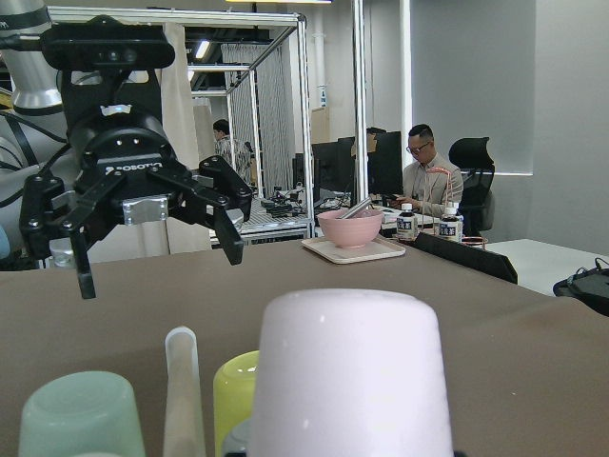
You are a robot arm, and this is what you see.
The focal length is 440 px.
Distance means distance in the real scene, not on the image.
Straight-line distance, point (x=324, y=228) to point (x=53, y=288): 72 cm.
In the real scene, point (x=91, y=393) and point (x=335, y=342) are separated by 23 cm, point to point.
When point (x=262, y=377) and point (x=324, y=228) are compared by distance to the camera, the closer is point (x=262, y=377).
Checking point (x=314, y=377) against point (x=53, y=288), the one with less depth is point (x=314, y=377).
Point (x=87, y=187) is at a depth of 30 cm.
Along the camera's viewing axis, point (x=91, y=393) is 28 cm out.
The camera's distance to point (x=335, y=342) comes out to 12 cm.
